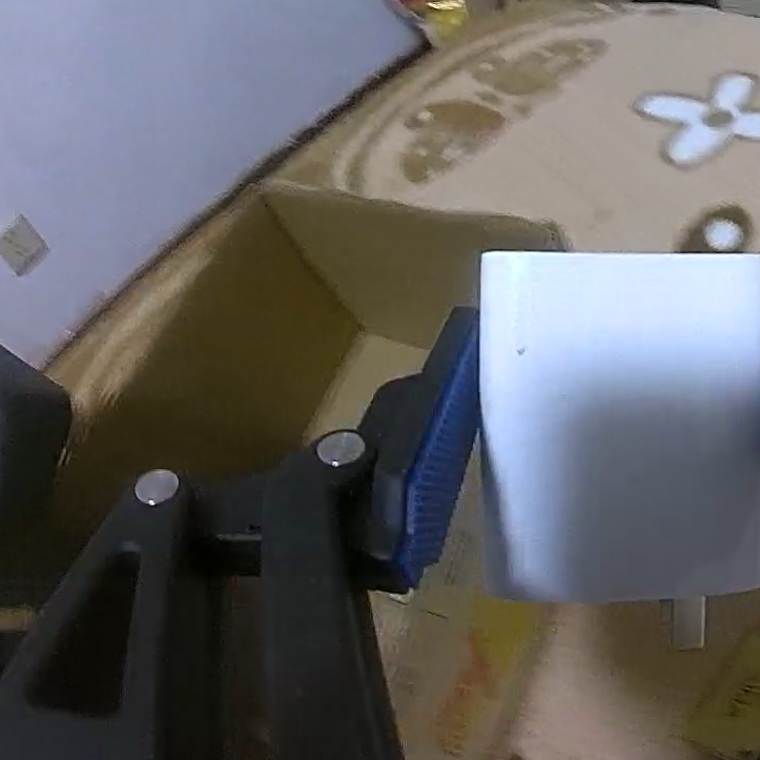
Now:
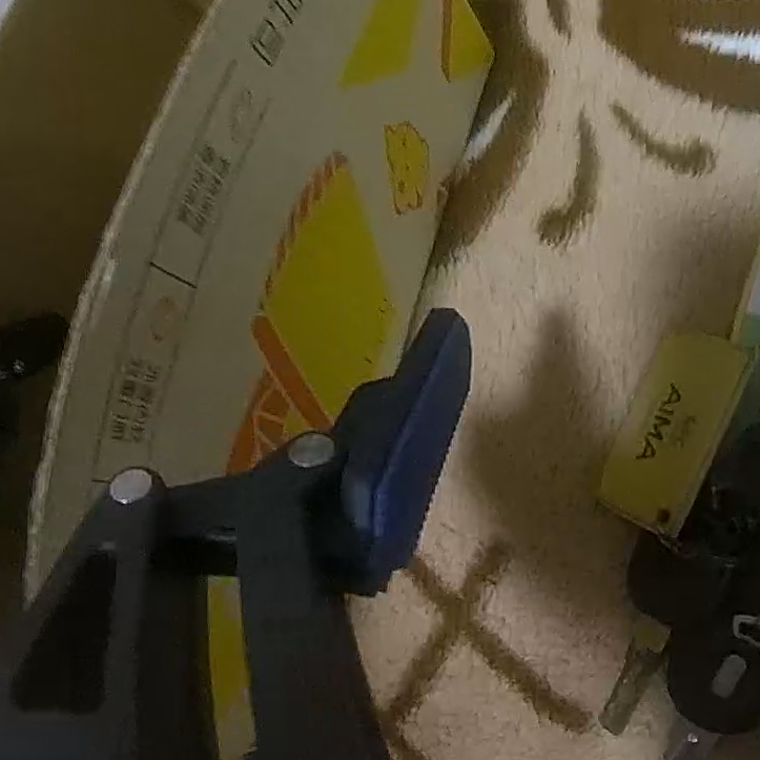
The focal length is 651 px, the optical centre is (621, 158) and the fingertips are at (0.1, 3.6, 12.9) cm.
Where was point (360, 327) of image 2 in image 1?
[499, 612]
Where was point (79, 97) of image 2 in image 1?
[237, 379]
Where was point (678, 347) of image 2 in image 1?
[757, 642]
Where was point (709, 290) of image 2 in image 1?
out of view
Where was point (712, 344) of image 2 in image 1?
out of view
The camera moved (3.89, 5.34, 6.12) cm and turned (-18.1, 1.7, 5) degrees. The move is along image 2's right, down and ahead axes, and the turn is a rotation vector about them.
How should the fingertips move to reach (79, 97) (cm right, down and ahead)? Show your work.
Same point in image 1: (237, 379)
Lens distortion: too large to triangulate
Depth ≈ 17.7 cm
Right of the camera ≈ -20.1 cm
Down from the camera ≈ -2.2 cm
Offset = (right, down, depth) - fingertips = (-20.1, -2.2, 17.7) - (0.1, 3.6, 12.9) = (-20.2, -5.8, 4.8) cm
If I closed now, would that point be between the fingertips? no
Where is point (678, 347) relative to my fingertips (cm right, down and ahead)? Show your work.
Same point in image 1: (757, 642)
Lens distortion: too large to triangulate
Depth ≈ 15.9 cm
Right of the camera ≈ 1.4 cm
Down from the camera ≈ 4.8 cm
Offset = (right, down, depth) - fingertips = (1.4, 4.8, 15.9) - (0.1, 3.6, 12.9) = (1.3, 1.2, 3.0) cm
If I closed now, would that point be between the fingertips? no
